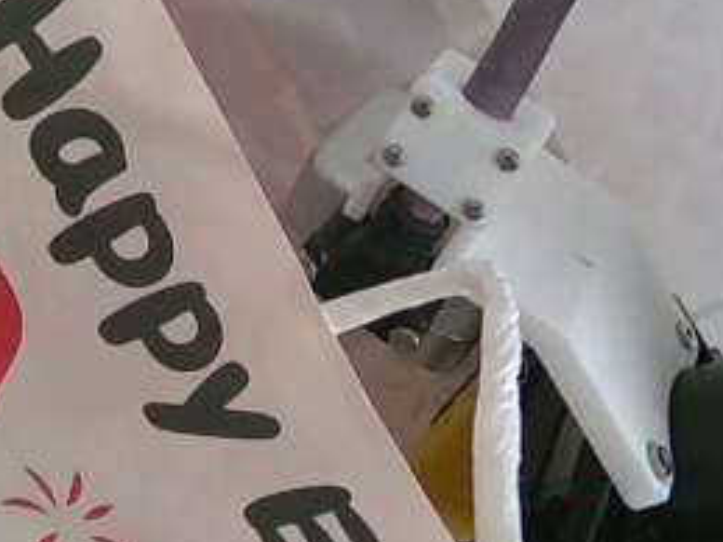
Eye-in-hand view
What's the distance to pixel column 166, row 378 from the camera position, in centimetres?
15.5 centimetres.
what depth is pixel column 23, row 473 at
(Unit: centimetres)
17.3 centimetres.
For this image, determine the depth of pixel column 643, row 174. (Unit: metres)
0.672 metres.
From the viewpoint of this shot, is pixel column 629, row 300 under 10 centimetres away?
No.
